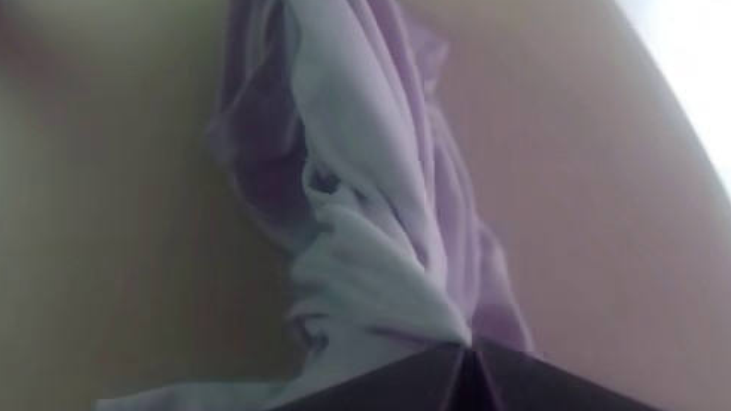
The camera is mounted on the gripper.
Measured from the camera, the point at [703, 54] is 59 cm away.
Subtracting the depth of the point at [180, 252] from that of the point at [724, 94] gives 25 cm.
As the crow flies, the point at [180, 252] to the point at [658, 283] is 35 cm.
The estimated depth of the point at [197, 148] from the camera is 34 cm.
